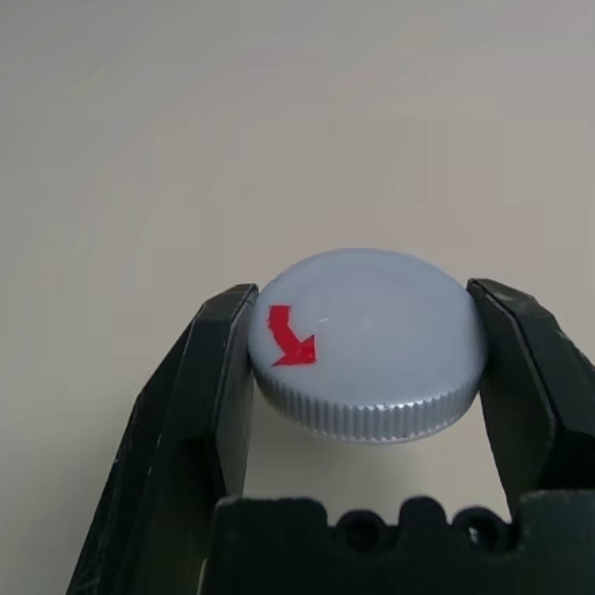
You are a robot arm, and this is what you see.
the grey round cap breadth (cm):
4.8
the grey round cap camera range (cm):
10.5
